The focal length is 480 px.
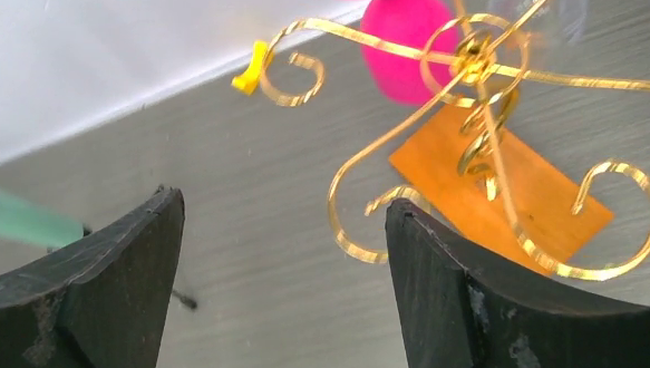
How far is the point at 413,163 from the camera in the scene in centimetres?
58.7

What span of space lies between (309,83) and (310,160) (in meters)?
0.119

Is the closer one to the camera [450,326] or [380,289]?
[450,326]

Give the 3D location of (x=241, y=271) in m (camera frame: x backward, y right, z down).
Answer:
(-0.641, -0.112, 0.115)

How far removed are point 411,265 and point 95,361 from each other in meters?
0.073

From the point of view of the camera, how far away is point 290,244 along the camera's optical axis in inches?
24.76

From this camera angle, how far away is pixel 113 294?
0.093 m

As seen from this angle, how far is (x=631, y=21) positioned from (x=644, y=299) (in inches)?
12.38

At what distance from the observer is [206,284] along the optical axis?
65.1cm

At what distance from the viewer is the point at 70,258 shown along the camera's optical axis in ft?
0.301

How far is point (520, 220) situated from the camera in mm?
530

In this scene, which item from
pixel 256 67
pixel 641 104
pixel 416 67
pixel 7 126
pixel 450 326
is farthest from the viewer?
pixel 7 126

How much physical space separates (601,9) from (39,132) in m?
0.878

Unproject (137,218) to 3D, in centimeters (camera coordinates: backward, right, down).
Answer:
(-11.9, -4.7, 0.9)

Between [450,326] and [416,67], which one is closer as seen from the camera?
[450,326]

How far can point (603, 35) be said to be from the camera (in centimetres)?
57.8

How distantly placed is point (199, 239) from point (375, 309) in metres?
0.265

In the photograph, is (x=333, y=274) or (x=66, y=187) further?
(x=66, y=187)

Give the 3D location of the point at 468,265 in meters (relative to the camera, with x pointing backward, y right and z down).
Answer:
(-0.094, 0.027, 0.015)

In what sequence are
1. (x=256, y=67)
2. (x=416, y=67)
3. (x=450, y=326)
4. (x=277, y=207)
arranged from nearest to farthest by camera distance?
(x=450, y=326) < (x=416, y=67) < (x=277, y=207) < (x=256, y=67)

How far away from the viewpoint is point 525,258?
0.520 m

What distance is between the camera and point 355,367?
563 millimetres

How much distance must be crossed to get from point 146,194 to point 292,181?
24.3 cm
